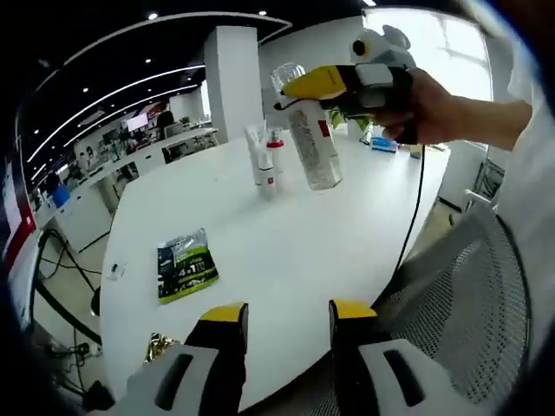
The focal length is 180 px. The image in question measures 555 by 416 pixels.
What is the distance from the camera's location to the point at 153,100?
3701mm

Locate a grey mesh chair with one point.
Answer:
(455, 321)

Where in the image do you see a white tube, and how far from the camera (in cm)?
(257, 161), 40.1 cm

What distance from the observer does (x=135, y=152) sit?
2288mm

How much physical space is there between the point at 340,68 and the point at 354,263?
0.847 feet

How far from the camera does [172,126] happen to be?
9.566ft

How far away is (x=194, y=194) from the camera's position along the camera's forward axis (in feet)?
1.662

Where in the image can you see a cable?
(415,212)

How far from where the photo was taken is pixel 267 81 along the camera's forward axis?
2.765 metres

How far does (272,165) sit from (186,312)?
341mm

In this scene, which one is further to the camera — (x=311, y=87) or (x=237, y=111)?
(x=237, y=111)

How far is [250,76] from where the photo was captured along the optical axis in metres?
2.118

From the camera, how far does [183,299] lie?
0.226 m

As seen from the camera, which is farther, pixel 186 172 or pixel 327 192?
pixel 186 172

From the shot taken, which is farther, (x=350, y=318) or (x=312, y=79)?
(x=312, y=79)

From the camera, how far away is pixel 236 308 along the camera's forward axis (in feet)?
0.305

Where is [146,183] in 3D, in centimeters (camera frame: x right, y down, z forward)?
(-67.7, -17.6, 68.7)

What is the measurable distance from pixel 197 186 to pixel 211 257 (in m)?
0.353

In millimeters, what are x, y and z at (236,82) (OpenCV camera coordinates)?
(-723, -2000, 2060)

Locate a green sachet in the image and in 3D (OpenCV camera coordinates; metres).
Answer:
(185, 264), at (-0.177, 0.079, 0.281)

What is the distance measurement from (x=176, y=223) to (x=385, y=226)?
469 millimetres

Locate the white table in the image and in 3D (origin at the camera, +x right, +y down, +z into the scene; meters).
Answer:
(286, 234), at (0.002, 0.027, 0.335)

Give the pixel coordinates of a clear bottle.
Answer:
[314,149]
